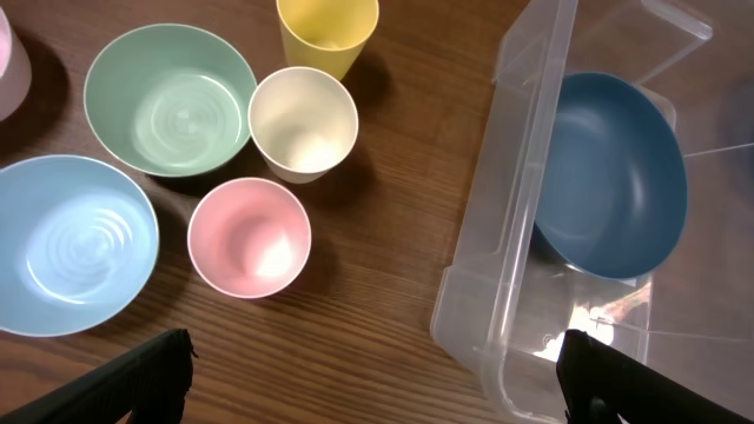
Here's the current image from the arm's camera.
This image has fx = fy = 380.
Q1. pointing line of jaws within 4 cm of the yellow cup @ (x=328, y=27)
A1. No.

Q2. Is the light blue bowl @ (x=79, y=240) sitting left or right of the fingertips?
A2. Left.

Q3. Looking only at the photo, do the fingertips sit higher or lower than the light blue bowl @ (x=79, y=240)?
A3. Lower.

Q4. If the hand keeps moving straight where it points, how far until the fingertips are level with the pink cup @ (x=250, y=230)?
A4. 21 cm.

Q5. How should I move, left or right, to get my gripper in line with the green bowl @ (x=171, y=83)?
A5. Left.

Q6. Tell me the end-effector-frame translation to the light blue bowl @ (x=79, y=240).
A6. 23 cm to the left; 8 cm down; 18 cm forward.

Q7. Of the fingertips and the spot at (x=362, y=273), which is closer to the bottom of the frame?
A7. The fingertips.

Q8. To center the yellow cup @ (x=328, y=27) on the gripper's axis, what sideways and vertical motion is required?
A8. 5 cm to the left; 7 cm up.

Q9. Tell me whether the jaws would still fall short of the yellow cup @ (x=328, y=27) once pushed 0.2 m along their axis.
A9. Yes.

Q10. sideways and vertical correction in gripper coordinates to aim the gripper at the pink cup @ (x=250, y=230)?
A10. 11 cm to the left; 8 cm down.

